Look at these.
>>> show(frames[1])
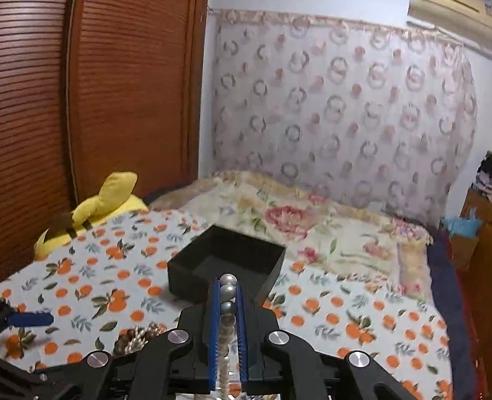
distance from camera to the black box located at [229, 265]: 42.1 centimeters
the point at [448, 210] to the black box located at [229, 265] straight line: 216.1 centimeters
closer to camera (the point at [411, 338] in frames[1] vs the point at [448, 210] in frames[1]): The point at [411, 338] in frames[1]
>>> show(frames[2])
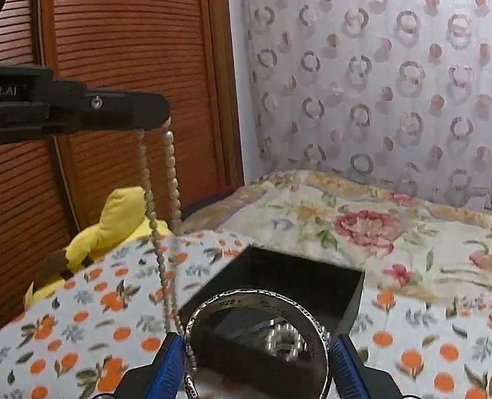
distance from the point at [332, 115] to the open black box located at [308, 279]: 191.9 centimeters
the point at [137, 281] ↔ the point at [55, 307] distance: 12.3 centimeters
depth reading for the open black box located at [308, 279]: 31.6 centimeters
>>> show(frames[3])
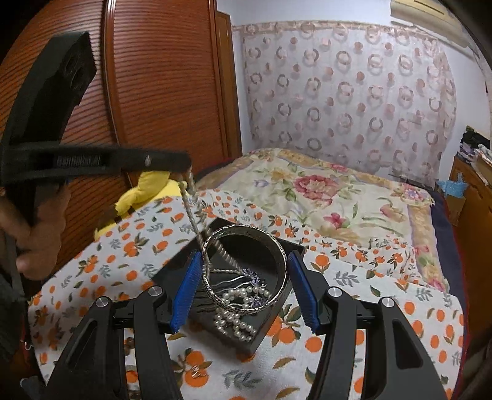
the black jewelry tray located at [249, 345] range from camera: 12.5 centimeters
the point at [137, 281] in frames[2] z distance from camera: 40.1 centimeters
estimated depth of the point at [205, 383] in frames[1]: 5.7 centimeters
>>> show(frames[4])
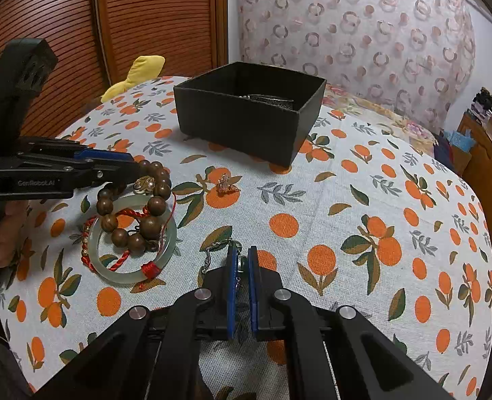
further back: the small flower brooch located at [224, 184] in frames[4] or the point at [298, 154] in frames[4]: The point at [298, 154] in frames[4]
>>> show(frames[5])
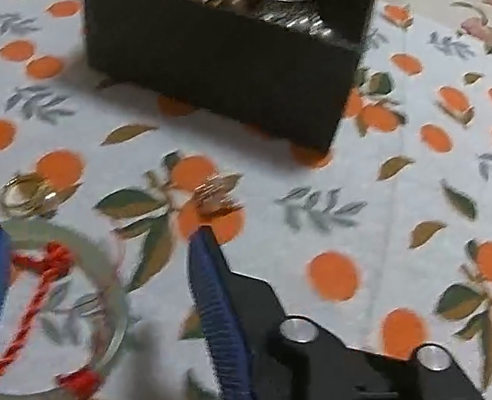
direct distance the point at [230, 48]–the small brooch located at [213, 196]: 6.0 centimeters
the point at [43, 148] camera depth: 18.9 centimeters
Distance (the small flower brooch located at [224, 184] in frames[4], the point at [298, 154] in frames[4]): 8.5 centimeters
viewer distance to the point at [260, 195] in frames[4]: 16.5 centimeters
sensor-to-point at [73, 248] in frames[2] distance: 58.0 centimeters
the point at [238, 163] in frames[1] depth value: 242.2 centimeters
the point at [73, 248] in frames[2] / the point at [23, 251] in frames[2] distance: 32.5 centimeters
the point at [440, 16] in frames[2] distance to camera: 144.6 centimeters
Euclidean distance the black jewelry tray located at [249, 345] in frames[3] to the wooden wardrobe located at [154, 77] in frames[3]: 102.3 centimeters
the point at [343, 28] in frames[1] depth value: 163.6 centimeters
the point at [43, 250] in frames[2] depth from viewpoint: 80.6 centimeters
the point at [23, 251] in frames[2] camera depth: 74.6 centimeters
